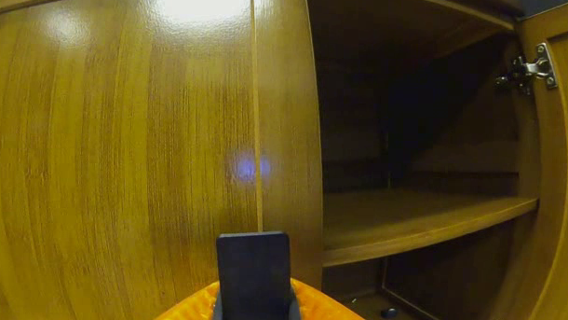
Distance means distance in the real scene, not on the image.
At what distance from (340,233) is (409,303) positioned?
41.2 cm

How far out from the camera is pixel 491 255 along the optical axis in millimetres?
303

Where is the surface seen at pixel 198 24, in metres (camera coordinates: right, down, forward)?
(-0.046, -0.084, 0.144)

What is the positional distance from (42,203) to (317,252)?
15.7 centimetres

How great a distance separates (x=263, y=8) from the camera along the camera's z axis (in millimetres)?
150

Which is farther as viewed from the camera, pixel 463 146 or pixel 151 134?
pixel 463 146

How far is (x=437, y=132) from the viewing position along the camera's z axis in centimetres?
40.5

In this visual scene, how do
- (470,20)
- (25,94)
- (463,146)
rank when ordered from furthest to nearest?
(463,146) → (470,20) → (25,94)

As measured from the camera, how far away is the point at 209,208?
14.7 cm

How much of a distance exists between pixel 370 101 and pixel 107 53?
1.550 feet

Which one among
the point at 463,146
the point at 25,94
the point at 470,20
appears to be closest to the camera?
the point at 25,94

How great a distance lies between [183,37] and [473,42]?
0.337 m

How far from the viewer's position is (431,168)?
1.377 feet

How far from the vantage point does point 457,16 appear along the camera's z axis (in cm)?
21.9

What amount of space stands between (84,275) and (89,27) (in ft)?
0.530

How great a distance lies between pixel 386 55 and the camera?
0.373 meters

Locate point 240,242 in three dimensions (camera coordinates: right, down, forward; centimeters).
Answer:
(-1.7, 3.8, 11.5)

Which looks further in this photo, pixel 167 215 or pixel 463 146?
pixel 463 146

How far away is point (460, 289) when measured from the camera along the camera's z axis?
35.3cm

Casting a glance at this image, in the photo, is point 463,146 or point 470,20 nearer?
point 470,20

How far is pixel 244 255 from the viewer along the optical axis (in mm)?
116

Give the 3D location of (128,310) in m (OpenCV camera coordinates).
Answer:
(-0.086, 0.100, 0.134)

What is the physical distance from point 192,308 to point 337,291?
52.2 cm
